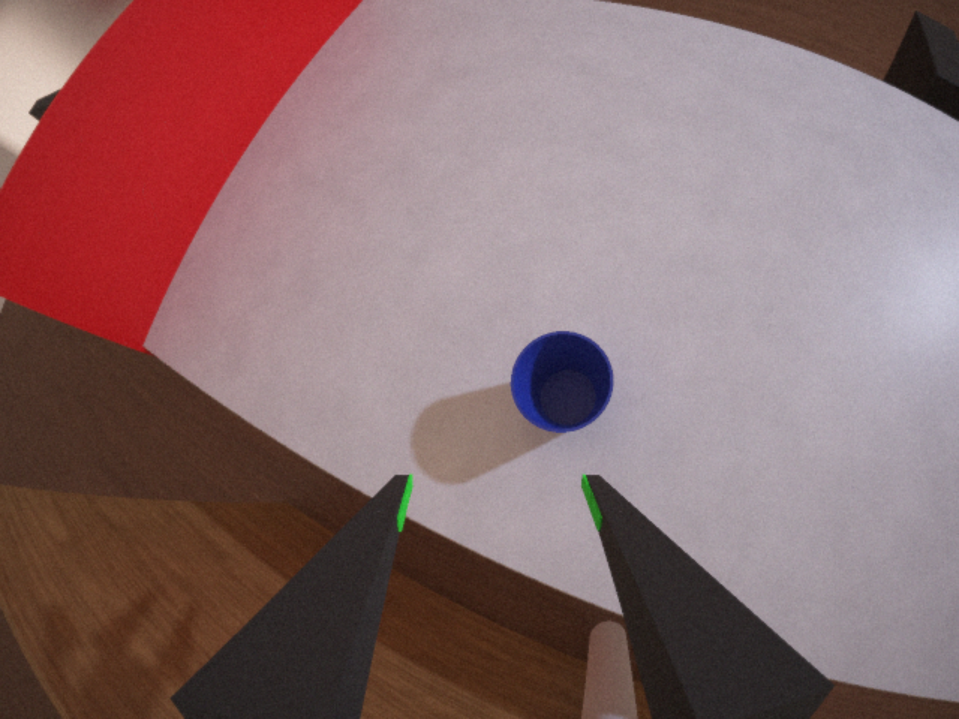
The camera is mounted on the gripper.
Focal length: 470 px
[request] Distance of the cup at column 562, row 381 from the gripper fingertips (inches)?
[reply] It's 12.9 in.
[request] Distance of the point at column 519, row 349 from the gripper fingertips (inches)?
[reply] It's 13.7 in.
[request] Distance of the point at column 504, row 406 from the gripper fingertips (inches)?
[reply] It's 13.0 in.
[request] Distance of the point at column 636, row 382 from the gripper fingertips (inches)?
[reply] It's 13.4 in.
